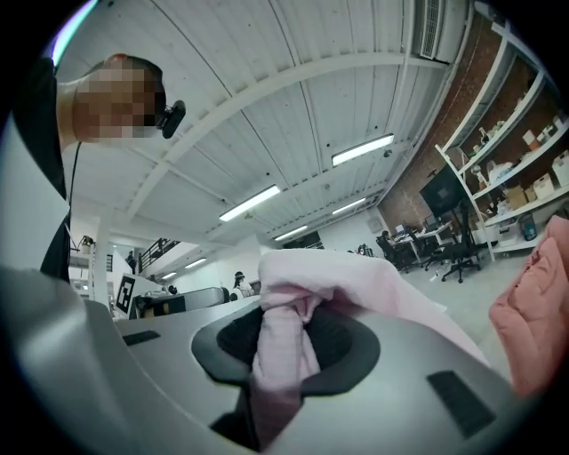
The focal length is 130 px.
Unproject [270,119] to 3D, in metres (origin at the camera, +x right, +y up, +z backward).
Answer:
(-0.206, 1.575, -1.570)

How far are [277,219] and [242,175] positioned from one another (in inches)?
99.48

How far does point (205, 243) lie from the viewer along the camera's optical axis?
13.096 feet

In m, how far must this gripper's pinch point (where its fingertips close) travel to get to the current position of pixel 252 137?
2.262

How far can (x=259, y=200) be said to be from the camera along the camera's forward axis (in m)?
2.486

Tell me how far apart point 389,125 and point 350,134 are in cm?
91.7

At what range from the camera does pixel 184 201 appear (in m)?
2.429

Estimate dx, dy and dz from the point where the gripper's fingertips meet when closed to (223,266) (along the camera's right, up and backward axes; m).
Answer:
(-2.451, -1.334, -4.901)

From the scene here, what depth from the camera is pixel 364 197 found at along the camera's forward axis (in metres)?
4.692

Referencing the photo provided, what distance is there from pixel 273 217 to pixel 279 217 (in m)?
0.266

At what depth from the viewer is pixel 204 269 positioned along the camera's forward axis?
5243 millimetres

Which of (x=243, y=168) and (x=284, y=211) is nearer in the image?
(x=243, y=168)

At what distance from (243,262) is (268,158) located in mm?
3763

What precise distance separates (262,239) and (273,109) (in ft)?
13.774

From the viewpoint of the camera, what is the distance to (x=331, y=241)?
6.500 m

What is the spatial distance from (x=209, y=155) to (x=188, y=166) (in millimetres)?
395

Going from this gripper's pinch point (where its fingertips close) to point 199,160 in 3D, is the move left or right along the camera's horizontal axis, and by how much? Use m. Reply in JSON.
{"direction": "left", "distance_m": 1.346}

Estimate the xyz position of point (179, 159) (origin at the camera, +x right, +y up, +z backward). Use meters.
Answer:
(-1.614, 1.095, -1.593)

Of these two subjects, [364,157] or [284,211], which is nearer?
[364,157]

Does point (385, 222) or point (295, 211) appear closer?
point (295, 211)

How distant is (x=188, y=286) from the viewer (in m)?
5.342

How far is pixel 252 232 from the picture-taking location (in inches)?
194.21

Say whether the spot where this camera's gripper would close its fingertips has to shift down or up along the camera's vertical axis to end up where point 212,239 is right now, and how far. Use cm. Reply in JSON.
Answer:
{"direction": "down", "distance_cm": 21.5}

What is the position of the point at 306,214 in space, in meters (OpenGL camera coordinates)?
(0.840, 0.672, -5.333)

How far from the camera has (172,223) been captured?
2.898m

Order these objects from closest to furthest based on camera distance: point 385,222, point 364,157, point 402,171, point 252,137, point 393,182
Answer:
point 252,137, point 364,157, point 402,171, point 393,182, point 385,222

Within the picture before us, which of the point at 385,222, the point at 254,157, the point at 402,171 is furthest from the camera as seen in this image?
the point at 385,222
